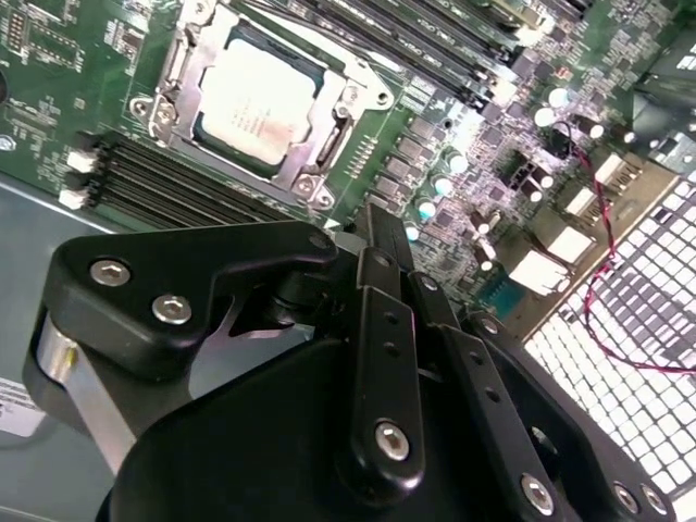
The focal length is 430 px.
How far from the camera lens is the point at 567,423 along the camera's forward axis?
9.5cm

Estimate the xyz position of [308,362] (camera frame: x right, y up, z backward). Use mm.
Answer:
(-7, -20, -82)

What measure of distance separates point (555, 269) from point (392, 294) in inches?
5.02

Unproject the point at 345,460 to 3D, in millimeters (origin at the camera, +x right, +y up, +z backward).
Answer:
(0, -30, -63)

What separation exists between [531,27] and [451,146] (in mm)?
57

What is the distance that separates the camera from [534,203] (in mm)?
217

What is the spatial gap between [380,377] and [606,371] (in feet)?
0.438

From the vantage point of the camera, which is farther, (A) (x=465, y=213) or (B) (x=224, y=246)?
(A) (x=465, y=213)

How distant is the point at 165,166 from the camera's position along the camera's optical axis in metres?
0.207

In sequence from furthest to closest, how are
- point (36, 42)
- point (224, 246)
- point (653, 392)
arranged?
1. point (36, 42)
2. point (653, 392)
3. point (224, 246)

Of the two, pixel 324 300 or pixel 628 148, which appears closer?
pixel 324 300

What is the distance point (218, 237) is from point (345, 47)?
123 mm

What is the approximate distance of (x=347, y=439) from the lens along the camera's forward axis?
0.208 ft

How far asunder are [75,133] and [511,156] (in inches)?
7.76

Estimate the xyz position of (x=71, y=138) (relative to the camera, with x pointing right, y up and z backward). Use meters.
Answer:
(-0.131, 0.057, -0.203)

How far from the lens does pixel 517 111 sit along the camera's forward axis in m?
0.195

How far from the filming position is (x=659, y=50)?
0.182m

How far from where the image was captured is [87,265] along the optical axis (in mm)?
72

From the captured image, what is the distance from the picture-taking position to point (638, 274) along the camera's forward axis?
171 mm

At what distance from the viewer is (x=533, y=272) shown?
0.666 feet

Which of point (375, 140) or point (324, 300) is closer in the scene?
point (324, 300)

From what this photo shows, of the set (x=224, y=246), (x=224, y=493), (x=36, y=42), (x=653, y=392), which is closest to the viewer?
(x=224, y=493)

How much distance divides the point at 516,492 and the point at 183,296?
0.206 feet
